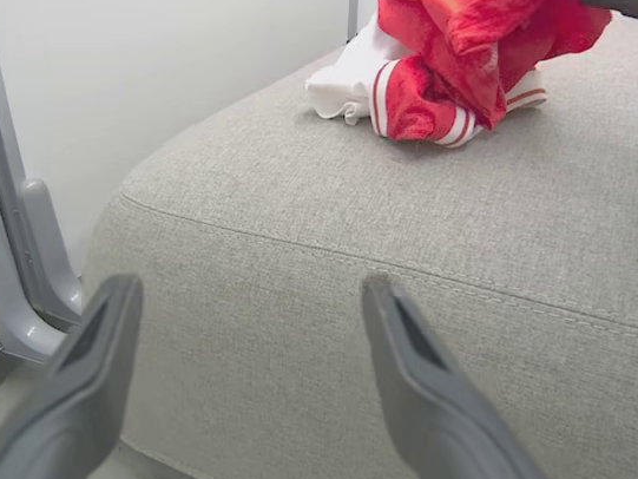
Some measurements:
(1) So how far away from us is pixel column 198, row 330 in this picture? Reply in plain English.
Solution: The camera sees pixel column 198, row 330 at a depth of 0.377 m.
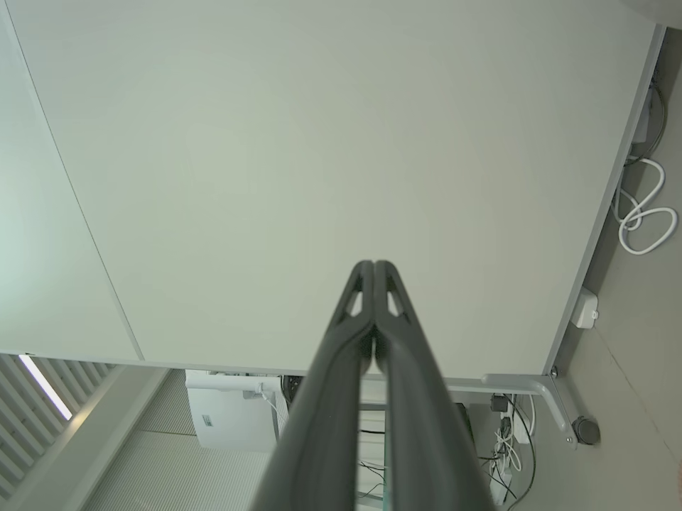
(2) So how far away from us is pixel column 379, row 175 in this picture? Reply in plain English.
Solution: The camera sees pixel column 379, row 175 at a depth of 0.710 m.
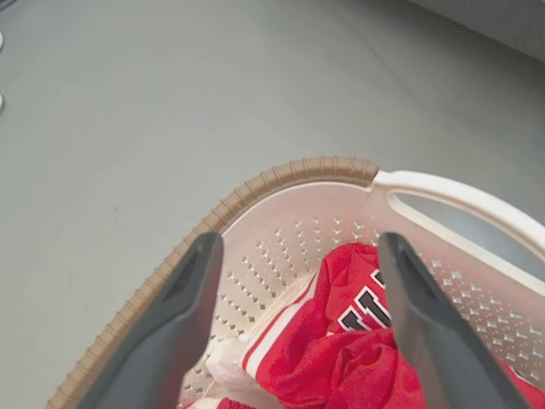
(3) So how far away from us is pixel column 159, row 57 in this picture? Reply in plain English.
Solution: The camera sees pixel column 159, row 57 at a depth of 0.464 m.
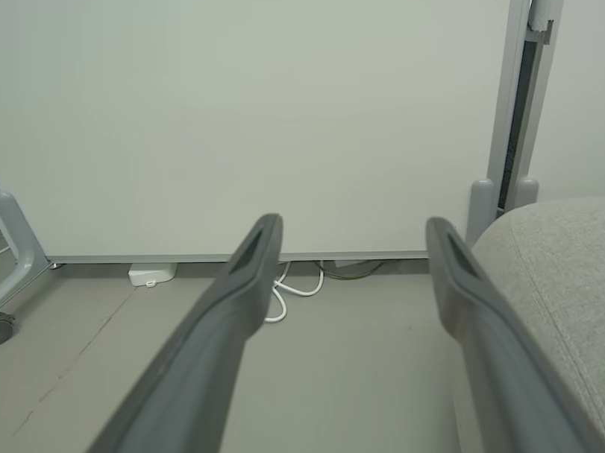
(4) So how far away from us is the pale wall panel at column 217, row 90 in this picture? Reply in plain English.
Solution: The camera sees the pale wall panel at column 217, row 90 at a depth of 0.624 m.
